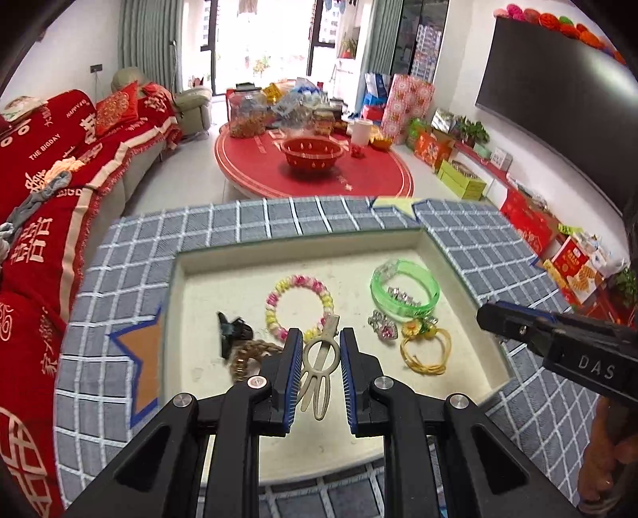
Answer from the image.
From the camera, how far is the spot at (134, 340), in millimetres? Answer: Approx. 184 mm
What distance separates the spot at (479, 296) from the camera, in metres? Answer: Approx. 0.268 m
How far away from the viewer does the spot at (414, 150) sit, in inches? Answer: Approx. 84.3 in
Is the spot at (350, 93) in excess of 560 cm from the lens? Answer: No
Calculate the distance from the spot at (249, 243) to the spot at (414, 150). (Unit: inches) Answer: Approx. 97.2 in
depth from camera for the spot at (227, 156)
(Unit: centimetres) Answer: Approx. 71.2 cm
